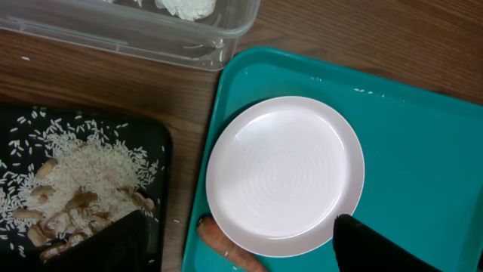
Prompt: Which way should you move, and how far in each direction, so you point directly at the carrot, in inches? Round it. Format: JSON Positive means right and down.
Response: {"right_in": -1, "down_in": 6}

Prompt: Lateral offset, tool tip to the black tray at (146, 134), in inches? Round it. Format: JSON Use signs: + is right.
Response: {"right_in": -4}

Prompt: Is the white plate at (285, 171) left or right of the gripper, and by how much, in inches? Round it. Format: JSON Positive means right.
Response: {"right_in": 2}

